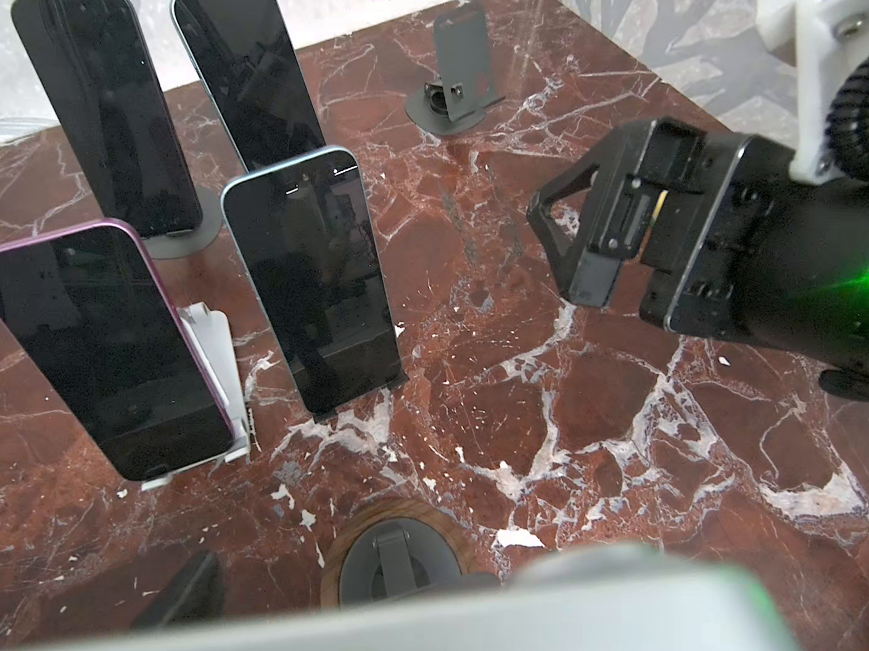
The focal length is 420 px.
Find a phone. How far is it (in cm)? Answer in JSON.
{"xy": [73, 291], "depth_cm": 19.7}
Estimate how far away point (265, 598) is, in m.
0.249
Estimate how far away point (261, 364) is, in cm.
32.0
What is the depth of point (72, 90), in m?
0.277
